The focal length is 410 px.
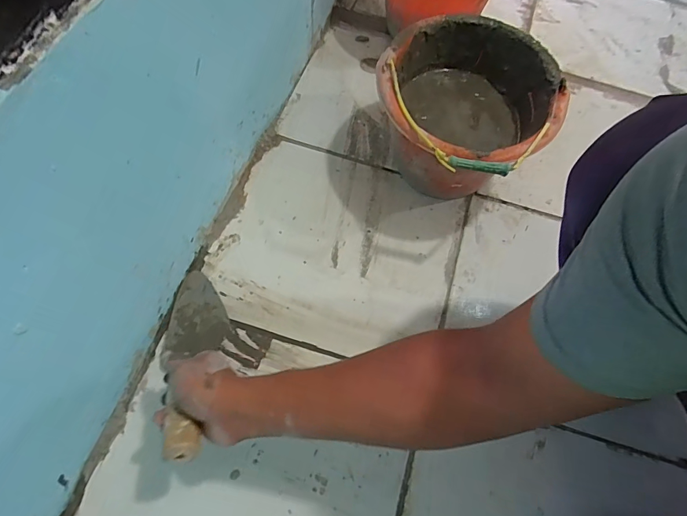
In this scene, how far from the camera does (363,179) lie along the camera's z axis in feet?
2.509

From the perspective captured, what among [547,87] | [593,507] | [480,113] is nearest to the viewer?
[593,507]

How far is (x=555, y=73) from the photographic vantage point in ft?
2.039

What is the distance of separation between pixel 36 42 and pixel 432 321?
57.0 centimetres

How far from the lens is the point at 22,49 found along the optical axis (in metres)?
0.299

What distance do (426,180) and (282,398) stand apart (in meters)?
0.443

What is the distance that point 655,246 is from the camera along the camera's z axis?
0.714 ft

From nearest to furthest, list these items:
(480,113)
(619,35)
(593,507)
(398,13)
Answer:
(593,507)
(480,113)
(398,13)
(619,35)

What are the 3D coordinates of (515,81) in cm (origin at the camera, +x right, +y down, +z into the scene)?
(29.0, -29.8, 68.3)

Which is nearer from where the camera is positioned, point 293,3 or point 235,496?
point 235,496

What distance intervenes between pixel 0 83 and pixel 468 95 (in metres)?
0.644

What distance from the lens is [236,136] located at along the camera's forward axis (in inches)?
26.83

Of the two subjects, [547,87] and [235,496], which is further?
[547,87]

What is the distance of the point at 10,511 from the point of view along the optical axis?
46.2 centimetres

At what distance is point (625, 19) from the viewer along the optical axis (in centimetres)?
99.0

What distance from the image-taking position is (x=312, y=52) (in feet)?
2.893

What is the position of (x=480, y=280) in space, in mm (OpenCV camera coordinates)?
(227, 36, 684)

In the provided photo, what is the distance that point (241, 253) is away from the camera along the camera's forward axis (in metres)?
0.691

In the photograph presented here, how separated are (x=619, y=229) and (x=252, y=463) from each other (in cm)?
52.8

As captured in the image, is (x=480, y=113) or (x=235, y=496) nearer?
(x=235, y=496)

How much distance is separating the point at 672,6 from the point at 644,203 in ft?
3.949

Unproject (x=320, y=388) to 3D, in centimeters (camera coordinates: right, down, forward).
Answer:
(-2.2, 12.4, 39.9)

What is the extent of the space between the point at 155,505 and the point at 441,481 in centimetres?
37.6
